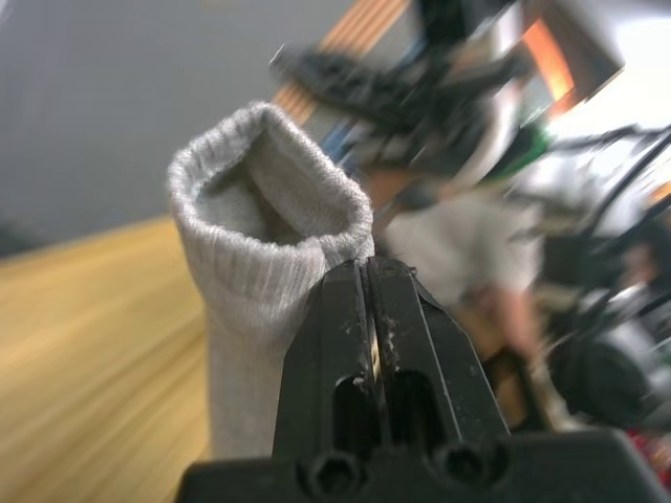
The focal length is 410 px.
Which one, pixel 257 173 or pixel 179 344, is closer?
pixel 257 173

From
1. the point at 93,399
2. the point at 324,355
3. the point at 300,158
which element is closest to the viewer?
the point at 324,355

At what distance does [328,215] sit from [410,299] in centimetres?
3.5

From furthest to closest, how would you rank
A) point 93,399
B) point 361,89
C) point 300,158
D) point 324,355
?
point 93,399, point 361,89, point 300,158, point 324,355

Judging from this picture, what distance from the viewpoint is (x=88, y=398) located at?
245 mm

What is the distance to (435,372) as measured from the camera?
0.203 ft

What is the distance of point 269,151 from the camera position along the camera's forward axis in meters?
0.102

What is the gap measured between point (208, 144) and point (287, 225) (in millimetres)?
29

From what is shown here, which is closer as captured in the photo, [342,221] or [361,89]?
[342,221]

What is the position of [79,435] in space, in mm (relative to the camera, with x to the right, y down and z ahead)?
(-145, 102, 230)

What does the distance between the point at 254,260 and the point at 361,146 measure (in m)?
0.149

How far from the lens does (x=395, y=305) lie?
74mm

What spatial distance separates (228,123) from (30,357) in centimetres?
22.1

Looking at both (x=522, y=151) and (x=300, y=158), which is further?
(x=522, y=151)

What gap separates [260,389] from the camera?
4.04 inches

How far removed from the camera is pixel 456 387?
2.38 inches

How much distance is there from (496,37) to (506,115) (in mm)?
37

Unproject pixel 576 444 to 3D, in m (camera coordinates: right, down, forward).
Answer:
(0.027, 0.022, 0.048)

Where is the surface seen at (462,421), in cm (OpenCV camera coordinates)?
(1.7, 2.3, 5.6)

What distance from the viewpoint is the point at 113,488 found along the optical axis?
0.228m

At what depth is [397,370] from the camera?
0.205 ft

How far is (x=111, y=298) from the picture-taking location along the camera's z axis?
0.300m

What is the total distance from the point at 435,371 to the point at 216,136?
0.228 feet
